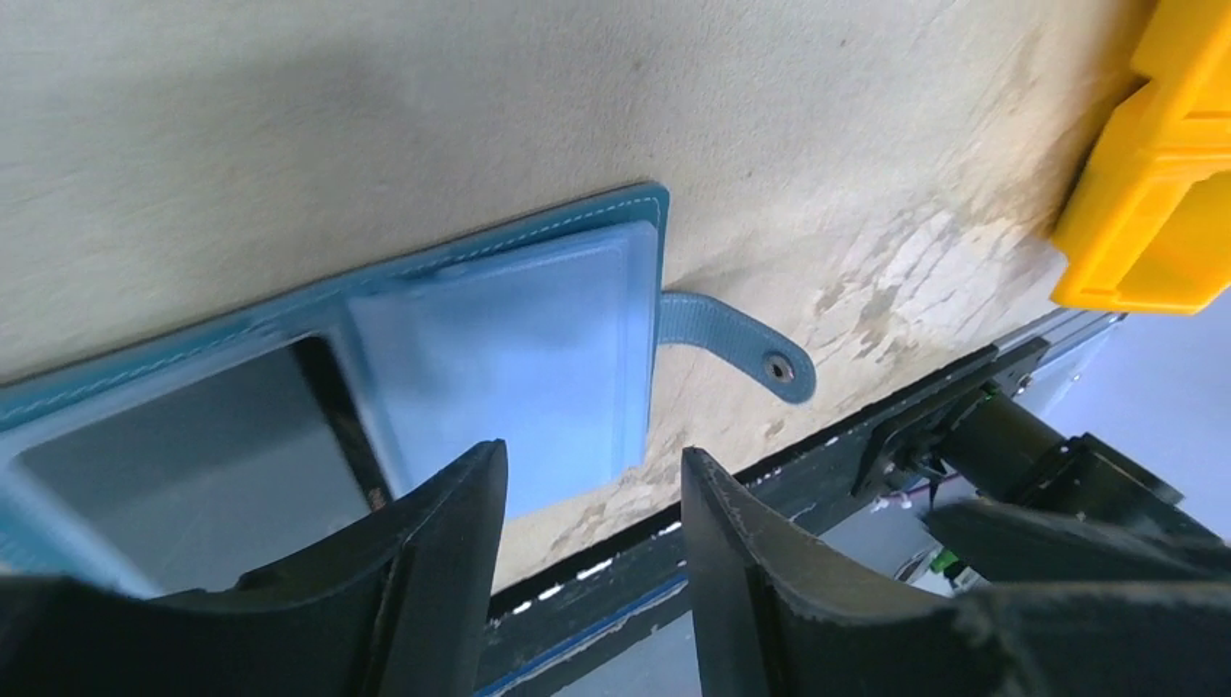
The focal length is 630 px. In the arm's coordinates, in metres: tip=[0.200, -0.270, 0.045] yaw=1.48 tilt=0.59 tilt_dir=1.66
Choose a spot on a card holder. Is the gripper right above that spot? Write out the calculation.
Card holder: pixel (202, 449)
Where the gripper would land: (533, 382)
Error right in the image ≈ -0.073 m
Error up in the image ≈ 0.015 m (measured in the arm's xy plane; from this camera angle, the point appears below the landing spot)
Image right, in the arm's axes = (cos(yaw), sin(yaw)) = (cos(1.48), sin(1.48)) = (0.091, 0.996)
Image up, in the arm's axes = (-sin(yaw), cos(yaw)) = (-0.996, 0.091)
Move = error right × image right + error up × image up = -0.073 × (0.091, 0.996) + 0.015 × (-0.996, 0.091) = (-0.022, -0.071) m
New position = tip + move = (0.200, -0.270) + (-0.022, -0.071) = (0.178, -0.341) m
Length of the move = √((-0.022)² + (-0.071)²) = 0.074 m
Lined up (within 0.02 m)? 0.074 ≥ 0.02, so no
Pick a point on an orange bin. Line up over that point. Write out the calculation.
Orange bin: pixel (1143, 228)
Where the gripper would land: (533, 382)
Error right in the image ≈ 0.303 m
Error up in the image ≈ -0.032 m (measured in the arm's xy plane; from this camera angle, the point appears above the landing spot)
Image right, in the arm's axes = (cos(yaw), sin(yaw)) = (cos(1.48), sin(1.48)) = (0.091, 0.996)
Image up, in the arm's axes = (-sin(yaw), cos(yaw)) = (-0.996, 0.091)
Move = error right × image right + error up × image up = 0.303 × (0.091, 0.996) + (-0.032) × (-0.996, 0.091) = (0.059, 0.299) m
New position = tip + move = (0.200, -0.270) + (0.059, 0.299) = (0.259, 0.029) m
Length of the move = √(0.059² + 0.299²) = 0.305 m
Lined up before the move (within 0.02 m)? 0.305 ≥ 0.02, so no
